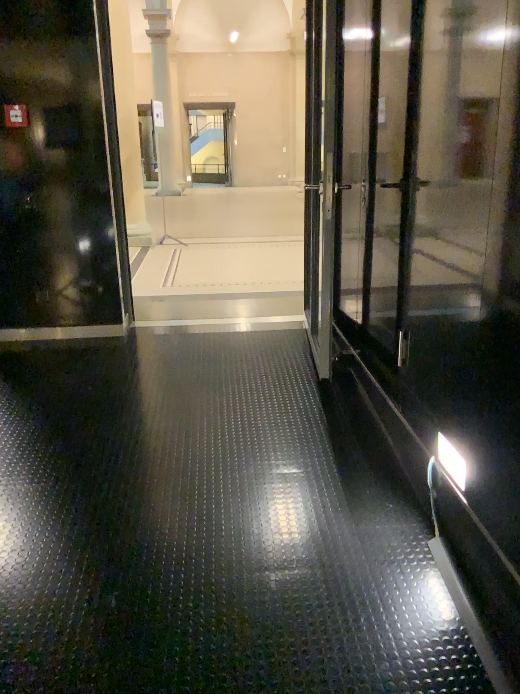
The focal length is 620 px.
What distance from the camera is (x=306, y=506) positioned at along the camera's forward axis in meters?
2.49

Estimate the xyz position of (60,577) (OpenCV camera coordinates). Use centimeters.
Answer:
(-69, 79, 215)

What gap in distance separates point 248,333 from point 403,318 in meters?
1.94

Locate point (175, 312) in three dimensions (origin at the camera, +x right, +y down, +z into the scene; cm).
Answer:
(-66, -27, 483)

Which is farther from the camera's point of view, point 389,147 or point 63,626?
point 389,147

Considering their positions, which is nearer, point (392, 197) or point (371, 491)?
point (371, 491)

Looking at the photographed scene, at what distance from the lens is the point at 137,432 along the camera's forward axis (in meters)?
3.08

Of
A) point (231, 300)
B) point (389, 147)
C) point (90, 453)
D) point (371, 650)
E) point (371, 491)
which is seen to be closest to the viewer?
point (371, 650)

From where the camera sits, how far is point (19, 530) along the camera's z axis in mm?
2389

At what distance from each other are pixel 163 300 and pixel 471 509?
3451 millimetres

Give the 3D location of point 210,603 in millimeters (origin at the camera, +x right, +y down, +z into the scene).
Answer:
(-161, 828, 2021)

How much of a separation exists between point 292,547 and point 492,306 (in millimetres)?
1097

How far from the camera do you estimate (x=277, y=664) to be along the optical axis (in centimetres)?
179

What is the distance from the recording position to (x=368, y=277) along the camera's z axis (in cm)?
384

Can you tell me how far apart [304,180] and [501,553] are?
2586 millimetres

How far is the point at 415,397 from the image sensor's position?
8.34 feet

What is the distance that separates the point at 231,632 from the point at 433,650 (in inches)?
23.7

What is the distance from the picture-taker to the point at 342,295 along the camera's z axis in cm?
408

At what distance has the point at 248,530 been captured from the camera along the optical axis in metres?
2.37

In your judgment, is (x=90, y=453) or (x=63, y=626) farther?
(x=90, y=453)

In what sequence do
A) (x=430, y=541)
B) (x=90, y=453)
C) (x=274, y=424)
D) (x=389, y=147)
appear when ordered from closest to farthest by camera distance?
(x=430, y=541) < (x=90, y=453) < (x=274, y=424) < (x=389, y=147)

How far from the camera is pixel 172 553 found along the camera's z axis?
2.26m

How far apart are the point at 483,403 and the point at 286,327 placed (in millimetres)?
2617
